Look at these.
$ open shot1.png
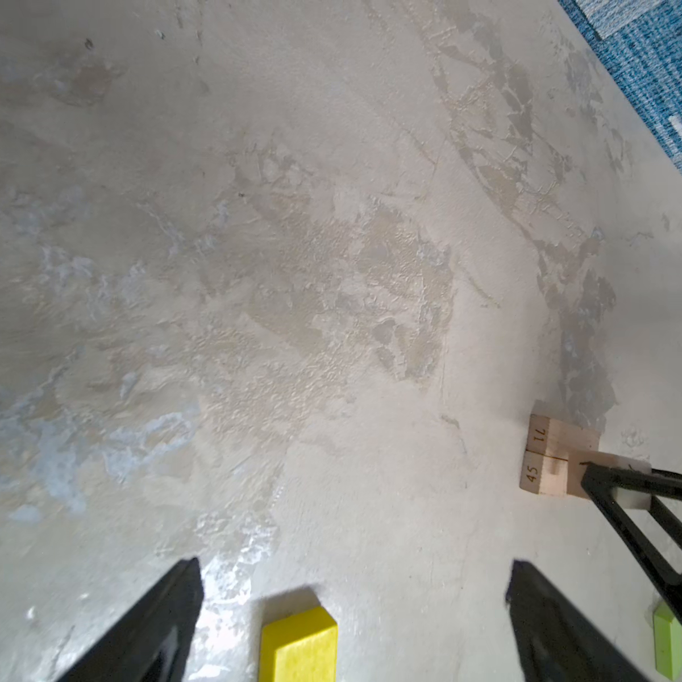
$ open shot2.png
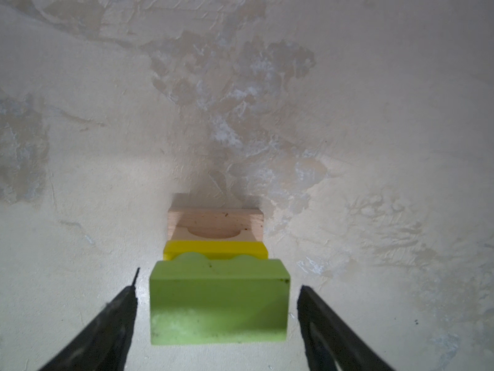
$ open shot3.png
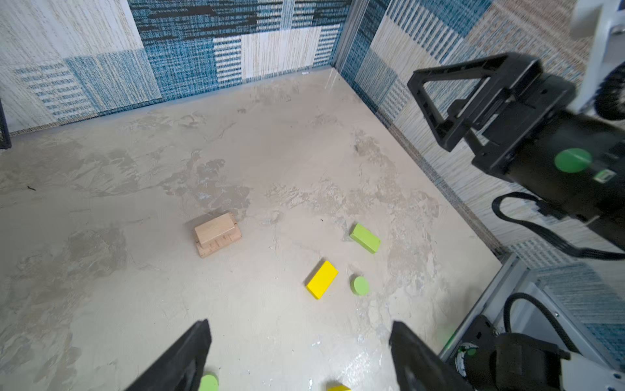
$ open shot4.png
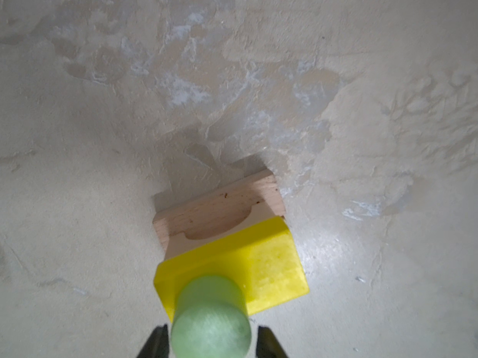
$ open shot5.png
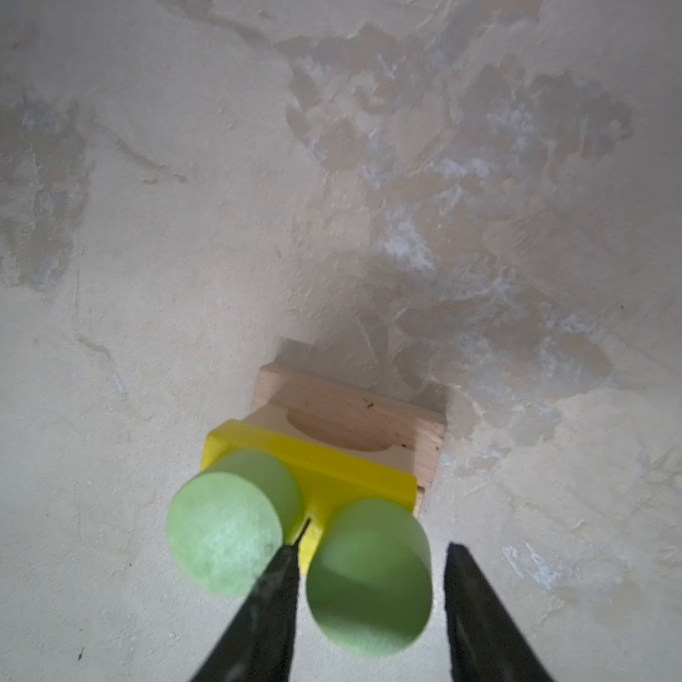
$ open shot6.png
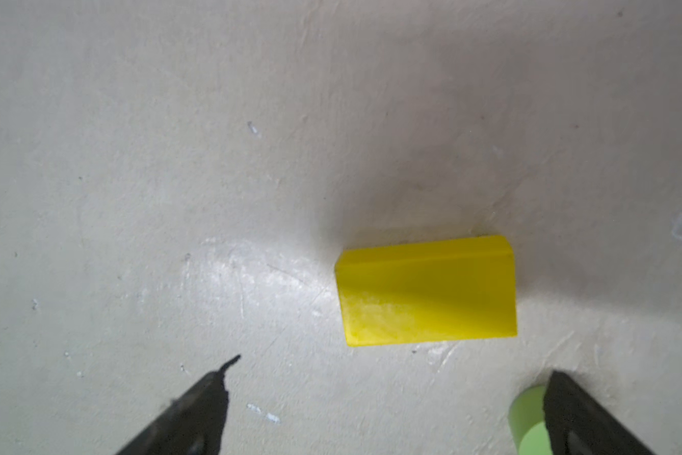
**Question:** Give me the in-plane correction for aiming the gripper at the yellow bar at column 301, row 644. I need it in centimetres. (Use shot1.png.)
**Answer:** 2.1 centimeters to the left and 9.3 centimeters down to line up with the yellow bar at column 301, row 644.

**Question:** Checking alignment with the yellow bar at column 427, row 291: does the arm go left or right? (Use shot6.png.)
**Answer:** Going by the photo, right.

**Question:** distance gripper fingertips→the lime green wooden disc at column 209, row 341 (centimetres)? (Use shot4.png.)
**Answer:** 0.7 centimeters from the fingertips.

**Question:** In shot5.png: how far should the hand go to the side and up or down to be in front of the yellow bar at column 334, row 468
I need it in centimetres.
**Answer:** 0.9 centimeters to the left and 1.0 centimeters up, roughly.

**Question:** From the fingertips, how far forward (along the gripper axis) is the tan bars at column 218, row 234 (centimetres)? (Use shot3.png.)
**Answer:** 23.6 centimeters forward.

